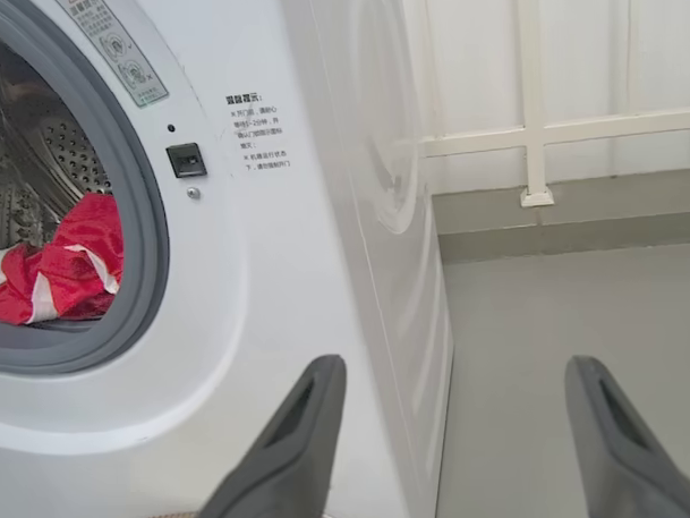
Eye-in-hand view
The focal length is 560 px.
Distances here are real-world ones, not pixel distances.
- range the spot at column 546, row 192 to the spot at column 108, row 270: 90.7 centimetres
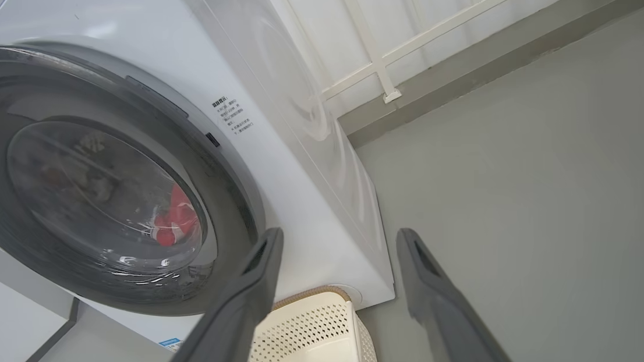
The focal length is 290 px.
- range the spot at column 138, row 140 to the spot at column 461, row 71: 105.6 centimetres
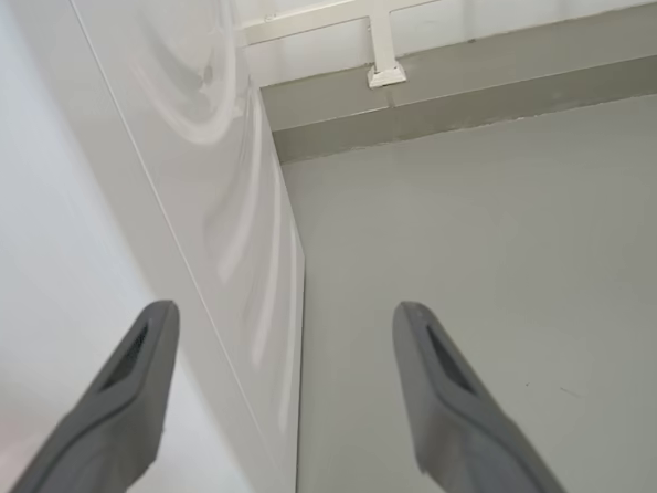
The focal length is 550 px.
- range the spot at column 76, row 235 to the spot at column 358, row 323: 47.6 centimetres
